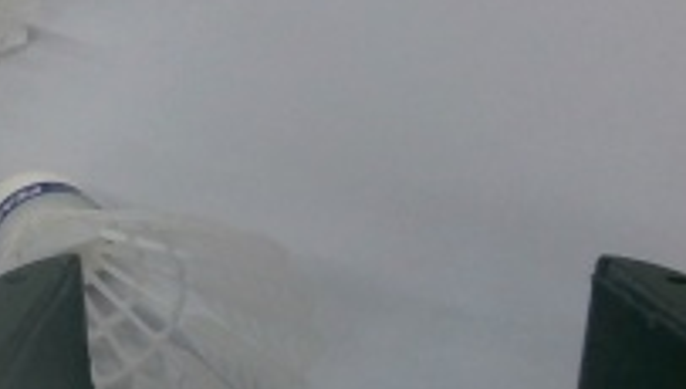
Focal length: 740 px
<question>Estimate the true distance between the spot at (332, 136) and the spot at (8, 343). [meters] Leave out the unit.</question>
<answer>0.129</answer>
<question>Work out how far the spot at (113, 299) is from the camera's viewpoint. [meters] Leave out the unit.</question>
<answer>0.157</answer>
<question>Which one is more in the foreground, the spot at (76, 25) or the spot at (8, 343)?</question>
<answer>spot at (8, 343)</answer>
